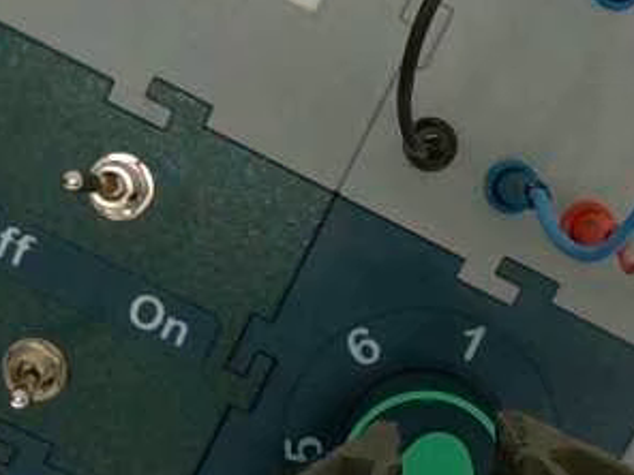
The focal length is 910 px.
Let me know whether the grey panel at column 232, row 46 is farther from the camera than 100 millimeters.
yes
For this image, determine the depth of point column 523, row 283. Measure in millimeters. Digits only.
235
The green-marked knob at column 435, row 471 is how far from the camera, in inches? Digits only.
8.7
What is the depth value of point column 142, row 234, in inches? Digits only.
9.5
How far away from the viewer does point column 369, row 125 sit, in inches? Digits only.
9.2
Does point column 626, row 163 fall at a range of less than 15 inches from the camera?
yes
